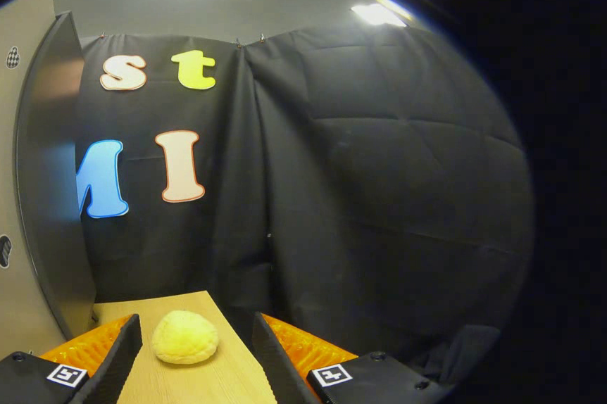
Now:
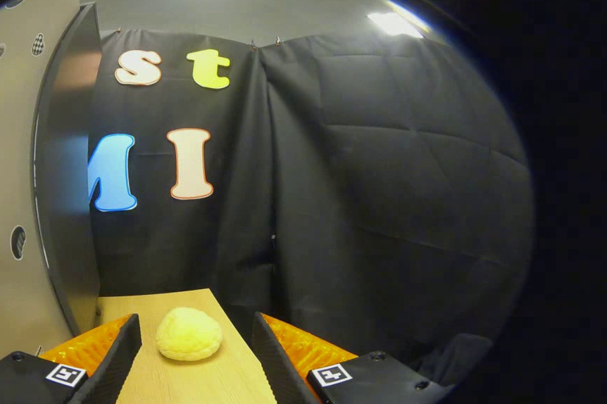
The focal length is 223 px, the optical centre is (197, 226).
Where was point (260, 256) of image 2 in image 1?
[257, 255]
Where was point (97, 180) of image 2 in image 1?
[88, 187]
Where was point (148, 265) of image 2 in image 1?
[144, 270]
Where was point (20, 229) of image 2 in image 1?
[5, 238]
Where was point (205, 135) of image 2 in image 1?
[194, 136]
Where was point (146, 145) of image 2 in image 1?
[135, 150]
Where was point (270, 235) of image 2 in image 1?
[266, 234]
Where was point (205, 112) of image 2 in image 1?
[193, 113]
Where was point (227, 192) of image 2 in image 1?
[219, 193]
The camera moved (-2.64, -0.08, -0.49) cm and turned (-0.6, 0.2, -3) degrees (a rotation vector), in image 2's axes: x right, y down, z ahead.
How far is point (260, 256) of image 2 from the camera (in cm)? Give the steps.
Same point in image 1: (257, 255)
Lens distortion: small
With the camera's turn undone = (257, 255) rotated by (0.6, -0.2, 3) degrees = (255, 256)
Parallax in x = 255 - 260 = -5 px, too small to triangulate
Depth by eye ≈ 87.2 cm
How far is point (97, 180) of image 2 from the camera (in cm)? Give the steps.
Same point in image 1: (88, 187)
Lens distortion: too large to triangulate
Depth by eye ≈ 64.9 cm
